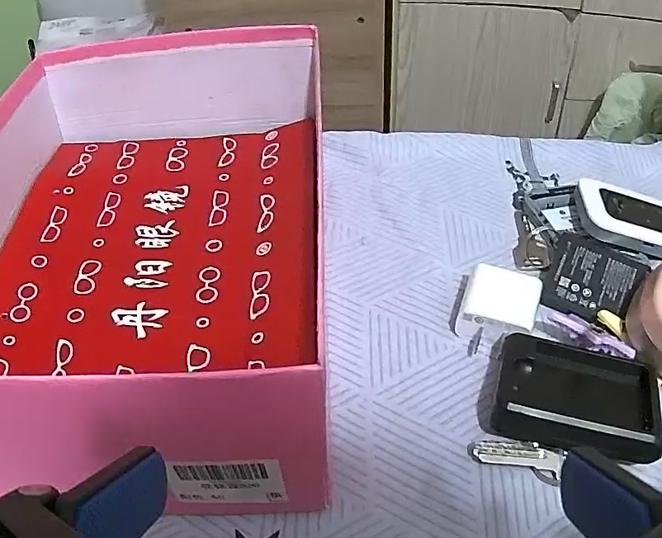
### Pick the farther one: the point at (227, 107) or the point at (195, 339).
My answer is the point at (227, 107).

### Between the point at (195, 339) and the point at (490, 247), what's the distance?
That's roughly 196 mm.

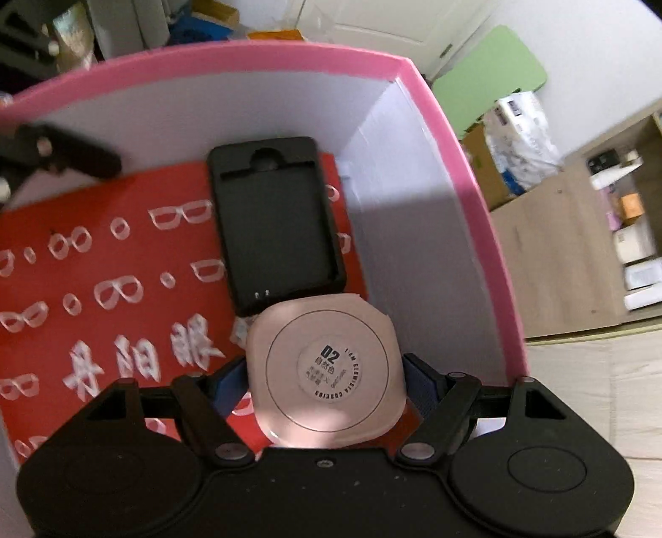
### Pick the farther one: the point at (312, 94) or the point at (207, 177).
My answer is the point at (207, 177).

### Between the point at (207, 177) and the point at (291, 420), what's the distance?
That's roughly 135 mm.

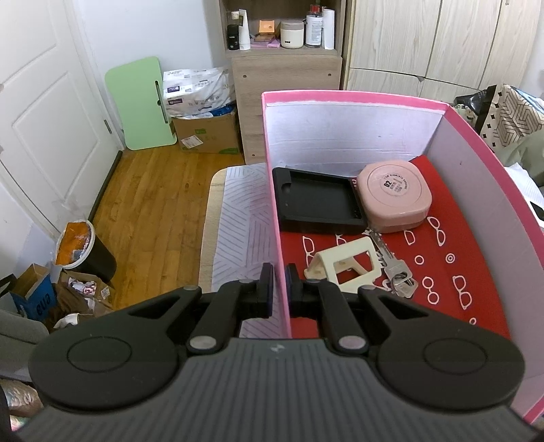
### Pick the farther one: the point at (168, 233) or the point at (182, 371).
My answer is the point at (168, 233).

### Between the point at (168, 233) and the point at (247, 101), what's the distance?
That's roughly 672 mm.

